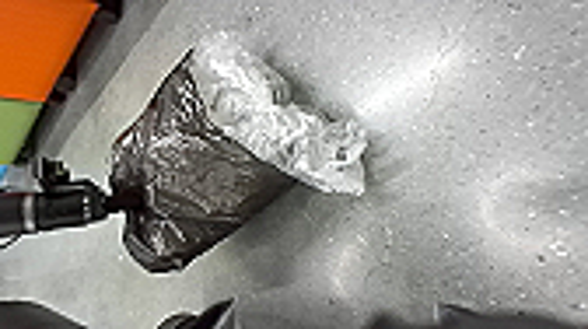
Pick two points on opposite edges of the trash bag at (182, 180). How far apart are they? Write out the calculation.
Physical span ≈ 22.7 cm
Opposite edges: (137, 124), (227, 236)
Span in the image = √((227 − 137)² + (236 − 124)²) = 144 px
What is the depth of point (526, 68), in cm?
36.3
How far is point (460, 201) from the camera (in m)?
0.400
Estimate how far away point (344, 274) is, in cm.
49.5
